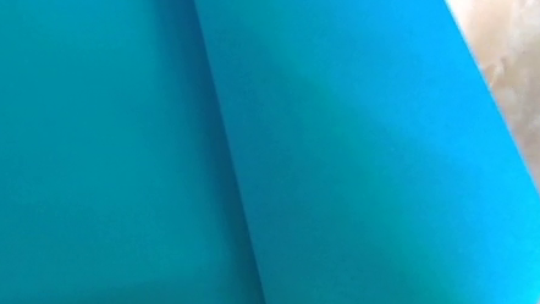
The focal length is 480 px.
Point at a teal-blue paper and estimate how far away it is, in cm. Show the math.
Location: (409, 248)
Endpoints: (244, 208), (512, 139)
Size in pixels = √((512 - 244)² + (208 - 139)²) = 277 px
Physical size ≈ 5.3 cm
Depth = focal length × physical size / size in pixels = 480 × 5.3 / 277 = 9.2 cm
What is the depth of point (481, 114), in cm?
9.1
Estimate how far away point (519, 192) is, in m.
0.095
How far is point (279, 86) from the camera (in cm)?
8.4
